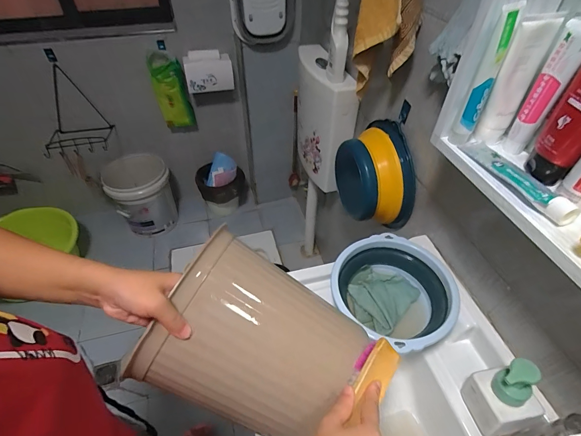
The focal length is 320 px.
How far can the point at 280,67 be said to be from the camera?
4.869 ft

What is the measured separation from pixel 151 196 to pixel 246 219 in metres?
0.606

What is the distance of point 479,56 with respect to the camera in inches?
15.53

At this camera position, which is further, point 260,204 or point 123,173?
point 260,204

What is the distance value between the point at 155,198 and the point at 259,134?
0.650 m

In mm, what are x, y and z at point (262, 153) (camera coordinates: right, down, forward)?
(-163, -373, 1831)

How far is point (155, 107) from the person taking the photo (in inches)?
59.98

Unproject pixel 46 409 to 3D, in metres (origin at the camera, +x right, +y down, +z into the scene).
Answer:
(-0.185, 0.145, 0.241)

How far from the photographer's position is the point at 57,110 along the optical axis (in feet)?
4.748

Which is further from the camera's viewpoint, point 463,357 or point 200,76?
point 200,76

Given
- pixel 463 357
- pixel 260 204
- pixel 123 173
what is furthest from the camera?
pixel 260 204

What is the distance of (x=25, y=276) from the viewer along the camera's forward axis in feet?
1.072

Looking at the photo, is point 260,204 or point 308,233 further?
point 260,204

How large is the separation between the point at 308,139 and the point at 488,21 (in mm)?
804

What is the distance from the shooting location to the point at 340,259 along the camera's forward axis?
2.218ft

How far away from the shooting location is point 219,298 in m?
0.380

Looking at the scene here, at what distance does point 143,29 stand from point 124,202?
0.792 metres

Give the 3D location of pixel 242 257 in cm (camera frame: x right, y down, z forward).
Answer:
(-6.5, 5.4, 43.0)

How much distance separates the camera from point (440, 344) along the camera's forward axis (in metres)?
0.616

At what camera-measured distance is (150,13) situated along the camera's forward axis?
1469 millimetres

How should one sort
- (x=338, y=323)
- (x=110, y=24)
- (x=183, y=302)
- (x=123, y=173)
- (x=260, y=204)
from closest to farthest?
1. (x=183, y=302)
2. (x=338, y=323)
3. (x=110, y=24)
4. (x=123, y=173)
5. (x=260, y=204)

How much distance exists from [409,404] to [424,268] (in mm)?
276

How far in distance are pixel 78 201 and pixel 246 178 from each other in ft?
3.124
